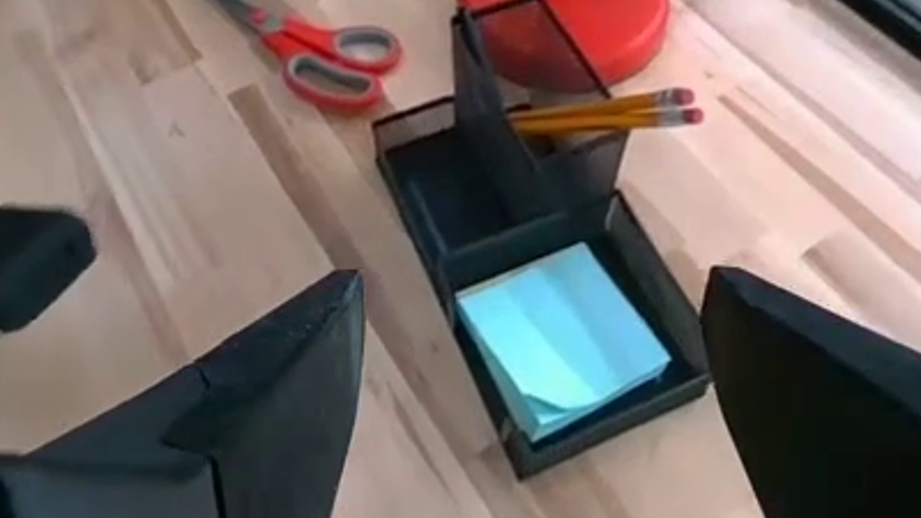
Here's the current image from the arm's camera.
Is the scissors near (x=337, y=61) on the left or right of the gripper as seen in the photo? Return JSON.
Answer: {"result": "left"}
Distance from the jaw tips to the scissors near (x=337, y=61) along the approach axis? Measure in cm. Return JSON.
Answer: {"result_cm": 39.8}
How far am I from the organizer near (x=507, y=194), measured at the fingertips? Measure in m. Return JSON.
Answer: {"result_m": 0.298}
